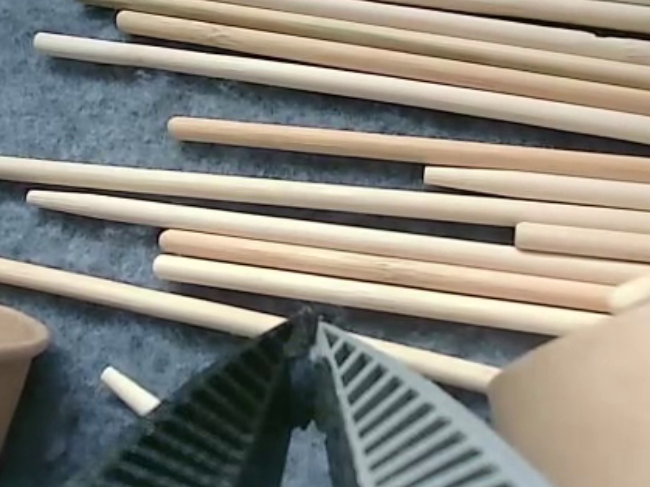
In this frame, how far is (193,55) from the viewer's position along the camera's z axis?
0.17m

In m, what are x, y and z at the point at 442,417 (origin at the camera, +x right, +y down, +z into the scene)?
(0.016, 0.024, 0.098)

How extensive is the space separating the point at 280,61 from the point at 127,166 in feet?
0.15

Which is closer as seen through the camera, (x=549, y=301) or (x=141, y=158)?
(x=549, y=301)

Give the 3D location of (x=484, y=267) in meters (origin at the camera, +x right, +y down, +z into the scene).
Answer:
(0.034, 0.005, 0.147)

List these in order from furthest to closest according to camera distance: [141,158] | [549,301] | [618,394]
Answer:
[141,158] → [549,301] → [618,394]

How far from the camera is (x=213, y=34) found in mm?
168

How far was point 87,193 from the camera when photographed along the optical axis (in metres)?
0.17

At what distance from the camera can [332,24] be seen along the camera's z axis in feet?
0.53

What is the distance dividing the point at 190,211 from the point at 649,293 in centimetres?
9.8

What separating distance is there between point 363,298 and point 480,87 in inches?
2.11

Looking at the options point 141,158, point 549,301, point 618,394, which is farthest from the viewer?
point 141,158

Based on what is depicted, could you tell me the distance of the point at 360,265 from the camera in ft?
0.49

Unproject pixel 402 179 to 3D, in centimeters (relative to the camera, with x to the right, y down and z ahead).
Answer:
(1.7, -1.4, 15.7)

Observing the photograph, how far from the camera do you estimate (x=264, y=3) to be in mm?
167

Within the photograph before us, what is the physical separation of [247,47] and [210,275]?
2.19 inches

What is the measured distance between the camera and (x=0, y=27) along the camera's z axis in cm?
18.6

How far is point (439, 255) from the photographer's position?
0.15 m

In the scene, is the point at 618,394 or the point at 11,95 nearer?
the point at 618,394

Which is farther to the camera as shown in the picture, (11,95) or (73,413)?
(11,95)

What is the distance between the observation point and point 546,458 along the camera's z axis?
9.1cm

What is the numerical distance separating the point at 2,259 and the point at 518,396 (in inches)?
5.02

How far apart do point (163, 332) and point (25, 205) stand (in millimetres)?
49
